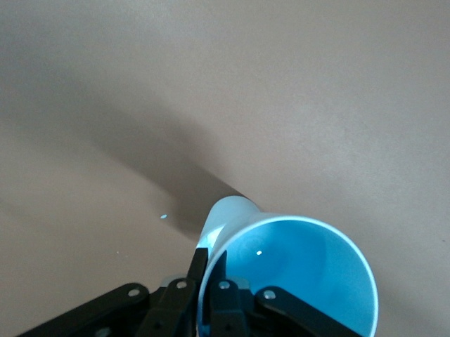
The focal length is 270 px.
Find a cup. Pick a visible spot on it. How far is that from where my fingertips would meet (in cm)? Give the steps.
Where the fingertips would meet: at (210, 274), depth ≈ 16.4 cm
Cup: at (297, 254), depth ≈ 18.9 cm
Forward = object depth − fingertip depth = 18.9 − 16.4 = 2.5 cm
Right of the fingertips ≈ 5.9 cm
Down from the fingertips ≈ -0.4 cm
Total distance = √(forward² + right² + down²) = √(2.5² + 5.9² + (-0.4)²) = 6.4 cm
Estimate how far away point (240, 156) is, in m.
0.28
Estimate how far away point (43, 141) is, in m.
0.28
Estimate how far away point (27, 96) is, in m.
0.26
